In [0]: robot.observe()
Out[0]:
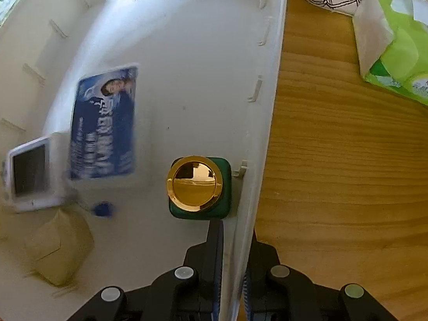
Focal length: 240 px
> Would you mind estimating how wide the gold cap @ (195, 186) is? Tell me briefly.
Probably around 3.3 cm.
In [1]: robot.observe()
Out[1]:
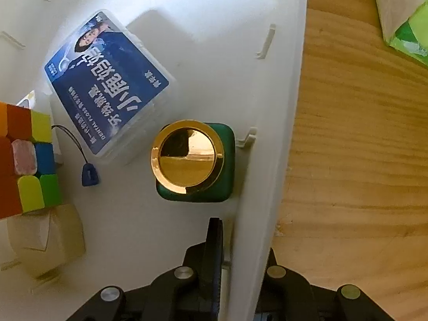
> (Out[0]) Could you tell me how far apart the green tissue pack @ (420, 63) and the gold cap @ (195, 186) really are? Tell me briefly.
roughly 20.6 cm
